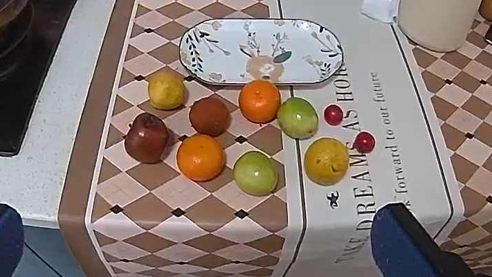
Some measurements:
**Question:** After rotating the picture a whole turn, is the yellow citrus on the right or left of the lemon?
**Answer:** right

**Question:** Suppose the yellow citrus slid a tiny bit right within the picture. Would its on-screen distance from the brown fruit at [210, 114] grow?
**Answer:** yes

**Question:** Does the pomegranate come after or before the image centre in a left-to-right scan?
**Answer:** before

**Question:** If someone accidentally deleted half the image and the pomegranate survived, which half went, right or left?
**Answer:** right

